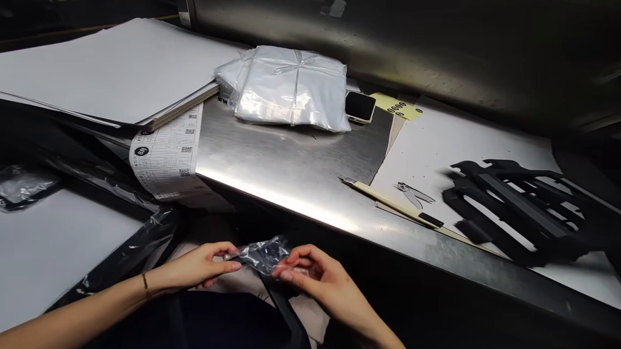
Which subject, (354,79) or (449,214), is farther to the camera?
(354,79)

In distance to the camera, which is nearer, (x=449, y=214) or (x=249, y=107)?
(x=249, y=107)

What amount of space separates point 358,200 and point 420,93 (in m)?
0.502

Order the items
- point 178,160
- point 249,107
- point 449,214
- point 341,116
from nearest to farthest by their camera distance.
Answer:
point 178,160
point 249,107
point 449,214
point 341,116

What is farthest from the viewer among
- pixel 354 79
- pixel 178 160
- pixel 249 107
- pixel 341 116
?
pixel 354 79

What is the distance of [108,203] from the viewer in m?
0.329

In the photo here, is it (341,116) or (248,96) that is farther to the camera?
(341,116)

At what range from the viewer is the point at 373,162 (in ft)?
1.143

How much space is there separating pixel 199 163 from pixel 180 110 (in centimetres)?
13.5

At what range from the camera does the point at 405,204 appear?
30.5cm

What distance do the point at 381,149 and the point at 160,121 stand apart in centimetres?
38.9

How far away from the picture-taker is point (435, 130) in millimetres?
483

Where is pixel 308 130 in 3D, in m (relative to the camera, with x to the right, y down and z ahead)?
(-0.005, -0.114, 0.353)

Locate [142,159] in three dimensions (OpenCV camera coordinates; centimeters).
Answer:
(-22.9, -2.6, 19.1)

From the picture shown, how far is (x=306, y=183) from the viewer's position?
0.270 metres

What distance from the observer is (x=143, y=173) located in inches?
7.75

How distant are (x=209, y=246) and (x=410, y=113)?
57.3 cm

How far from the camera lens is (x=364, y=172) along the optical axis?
32.5 centimetres

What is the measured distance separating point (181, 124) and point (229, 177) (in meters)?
0.157

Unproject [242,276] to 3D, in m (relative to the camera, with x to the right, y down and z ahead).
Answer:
(-0.133, 0.271, 0.336)

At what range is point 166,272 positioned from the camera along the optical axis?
0.168 metres

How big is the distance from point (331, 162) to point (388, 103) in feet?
1.096

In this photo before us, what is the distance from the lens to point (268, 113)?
0.995 feet
